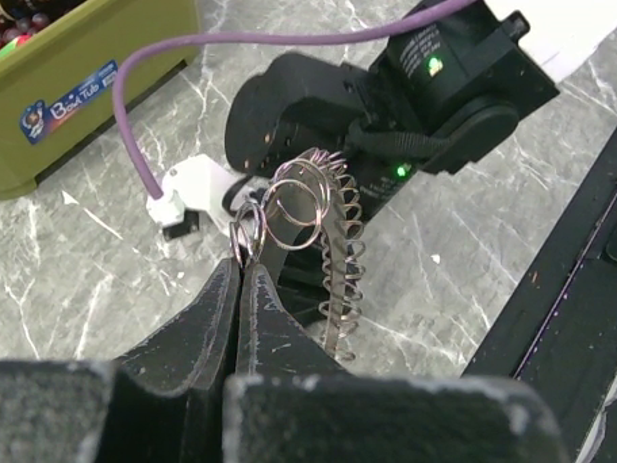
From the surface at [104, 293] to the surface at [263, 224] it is 38.3 cm.
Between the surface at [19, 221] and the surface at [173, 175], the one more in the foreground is the surface at [173, 175].
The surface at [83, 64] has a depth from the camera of 50.0 cm.
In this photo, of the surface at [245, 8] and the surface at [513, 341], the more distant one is the surface at [245, 8].
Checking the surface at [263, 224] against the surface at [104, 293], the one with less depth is the surface at [263, 224].
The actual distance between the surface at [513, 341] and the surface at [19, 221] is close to 49.8 cm.
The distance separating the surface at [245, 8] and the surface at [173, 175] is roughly 44.9 cm.
